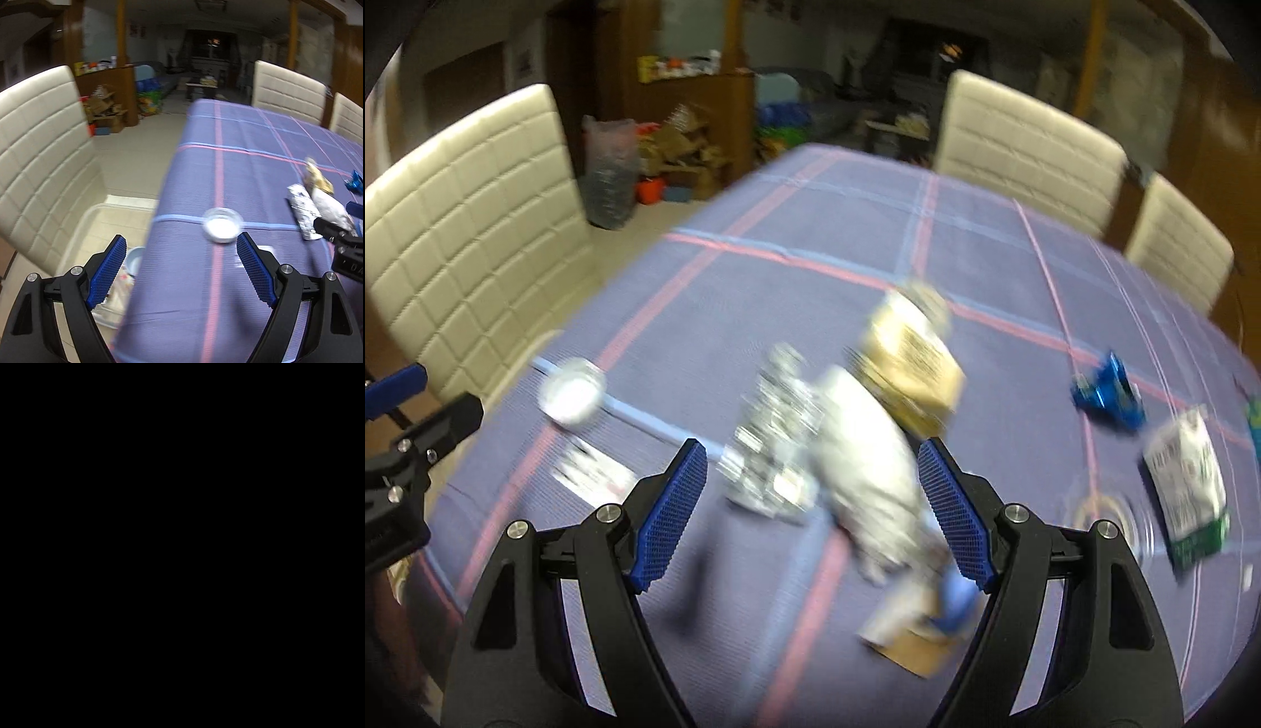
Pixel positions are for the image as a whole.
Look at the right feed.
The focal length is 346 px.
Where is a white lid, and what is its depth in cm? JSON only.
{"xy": [572, 392], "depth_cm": 16.0}
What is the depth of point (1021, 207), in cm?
44.2
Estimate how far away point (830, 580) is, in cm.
12.0
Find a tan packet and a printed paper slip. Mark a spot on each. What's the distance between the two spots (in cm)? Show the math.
Tan packet: pixel (914, 364), depth ≈ 15.3 cm
Printed paper slip: pixel (595, 476), depth ≈ 13.7 cm
Offset in the image plane ≈ 16.1 cm
Depth offset = 15.3 − 13.7 = 1.6 cm
Total distance = √(offset in the image plane² + depth offset²) = √(16.1² + 1.6²) = 16.2 cm
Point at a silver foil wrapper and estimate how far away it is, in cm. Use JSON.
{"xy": [774, 449], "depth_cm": 14.2}
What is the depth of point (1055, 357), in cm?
21.8
